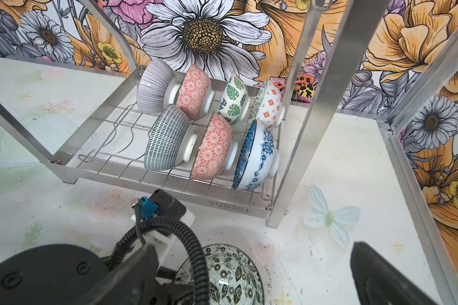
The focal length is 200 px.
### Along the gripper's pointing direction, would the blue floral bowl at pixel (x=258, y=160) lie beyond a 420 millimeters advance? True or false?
False

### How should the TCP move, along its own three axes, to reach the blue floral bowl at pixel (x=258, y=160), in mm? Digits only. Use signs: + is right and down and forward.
[9, 65, 182]

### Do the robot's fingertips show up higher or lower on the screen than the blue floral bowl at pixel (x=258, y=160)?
Lower

